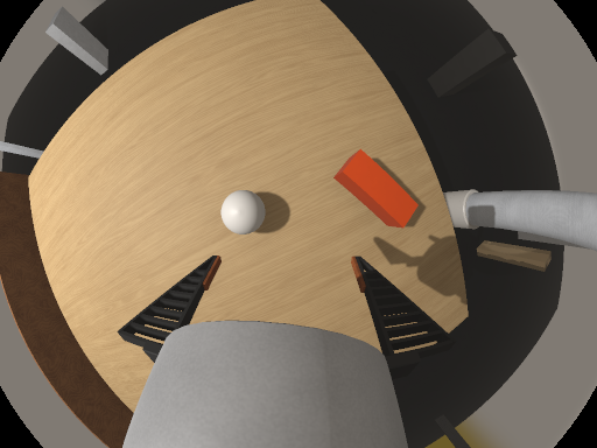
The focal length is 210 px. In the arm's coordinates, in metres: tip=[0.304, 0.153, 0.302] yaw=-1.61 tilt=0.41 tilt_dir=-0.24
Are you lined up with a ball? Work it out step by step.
Ball: pixel (243, 211)
Where the gripper would land: (283, 231)
Gap right in the image ≈ -0.054 m
Gap up in the image ≈ 0.032 m
Image right, in the arm's axes = (cos(yaw), sin(yaw)) = (cos(-1.61), sin(-1.61)) = (-0.039, -0.999)
Image up, in the arm's axes = (-sin(yaw), cos(yaw)) = (0.999, -0.039)
Move = gap right × image right + gap up × image up = -0.054 × (-0.039, -0.999) + 0.032 × (0.999, -0.039) = (0.034, 0.053) m
New position = tip + move = (0.304, 0.153) + (0.034, 0.053) = (0.338, 0.206) m
Distance to move = √(0.034² + 0.053²) = 0.063 m
Lined up (within 0.02 m)? 0.063 ≥ 0.02, so no
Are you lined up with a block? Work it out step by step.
Block: pixel (377, 189)
Where the gripper would land: (283, 231)
Gap right in the image ≈ 0.140 m
Gap up in the image ≈ 0.065 m
Image right, in the arm's axes = (cos(yaw), sin(yaw)) = (cos(-1.61), sin(-1.61)) = (-0.039, -0.999)
Image up, in the arm's axes = (-sin(yaw), cos(yaw)) = (0.999, -0.039)
Move = gap right × image right + gap up × image up = 0.140 × (-0.039, -0.999) + 0.065 × (0.999, -0.039) = (0.059, -0.142) m
New position = tip + move = (0.304, 0.153) + (0.059, -0.142) = (0.363, 0.011) m
Distance to move = √(0.059² + (-0.142)²) = 0.154 m
Lined up (within 0.02 m)? 0.154 ≥ 0.02, so no
